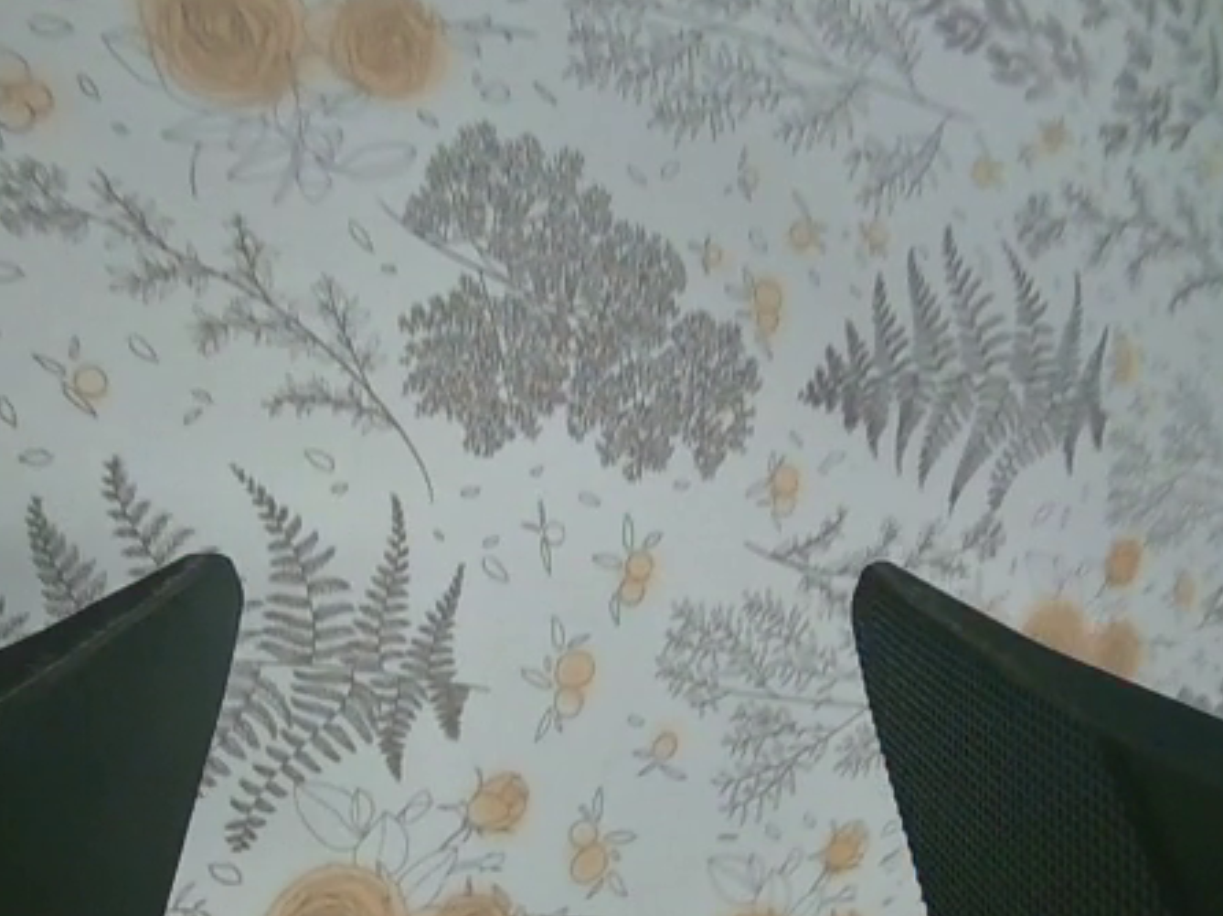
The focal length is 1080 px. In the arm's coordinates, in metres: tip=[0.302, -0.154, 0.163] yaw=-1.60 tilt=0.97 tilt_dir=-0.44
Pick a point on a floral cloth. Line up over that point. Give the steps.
Floral cloth: pixel (563, 226)
Going straight down, the gripper lands at: (259, 517)
Gap right in the picture ≈ 0.086 m
Gap up in the picture ≈ 0.081 m
Picture right, in the arm's axes = (cos(yaw), sin(yaw)) = (cos(-1.60), sin(-1.60)) = (-0.029, -1.000)
Picture up, in the arm's axes = (-sin(yaw), cos(yaw)) = (1.000, -0.029)
Move = gap right * picture right + gap up * picture up = 0.086 * (-0.029, -1.000) + 0.081 * (1.000, -0.029) = (0.079, -0.088) m
Target = tip + move = (0.302, -0.154) + (0.079, -0.088) = (0.381, -0.242) m
Distance to move = sqrt(0.079^2 + (-0.088)^2) = 0.118 m
Lined up before moving (within 0.02 m)? 0.118 >= 0.02, so no
